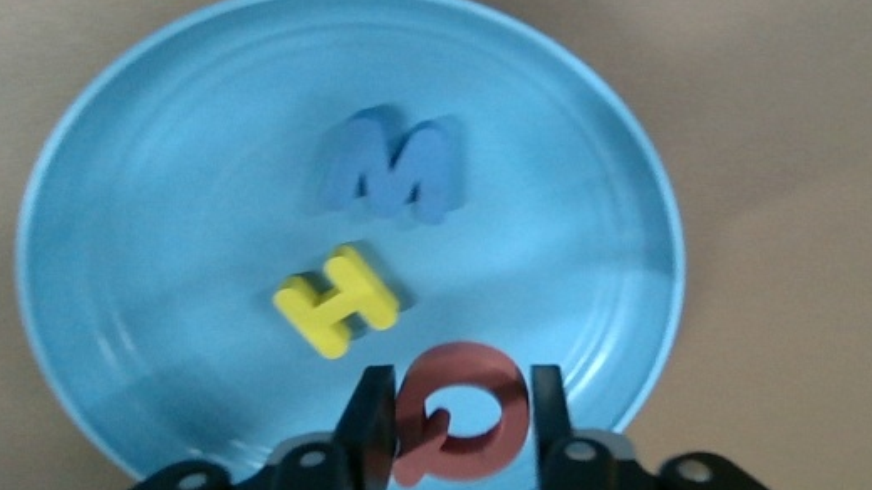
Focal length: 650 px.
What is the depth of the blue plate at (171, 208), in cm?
18.6
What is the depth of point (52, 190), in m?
0.178
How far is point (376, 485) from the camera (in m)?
0.135
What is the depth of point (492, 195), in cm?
21.3
